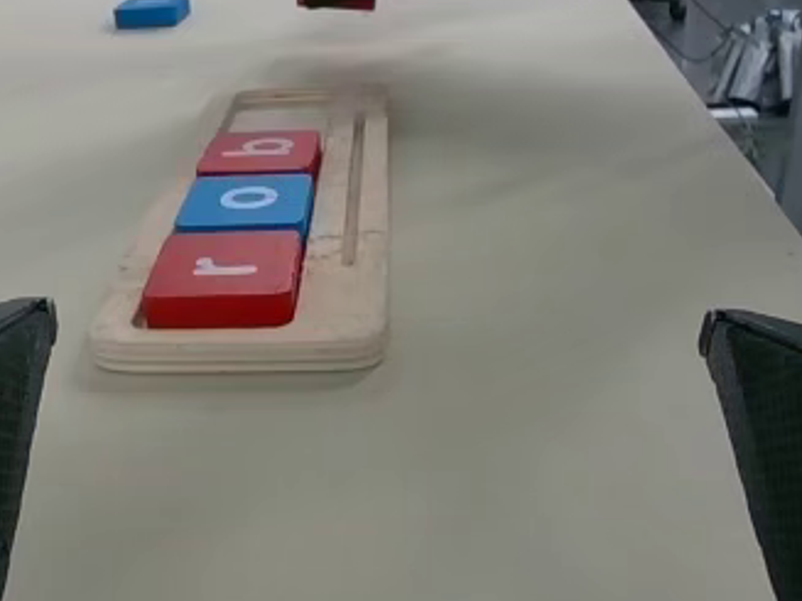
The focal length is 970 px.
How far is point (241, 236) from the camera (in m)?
0.22
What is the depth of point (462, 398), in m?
0.18
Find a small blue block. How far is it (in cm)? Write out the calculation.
Pixel: (224, 202)
Edge pixels: (185, 201), (310, 206)
Size in the image = √((310 - 185)² + (206 - 201)²) = 125 px
Physical size ≈ 3.1 cm
Distance = focal length · physical size / size in the image = 970 · 3.1 / 125 = 24.1 cm
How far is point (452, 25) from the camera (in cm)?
40.7
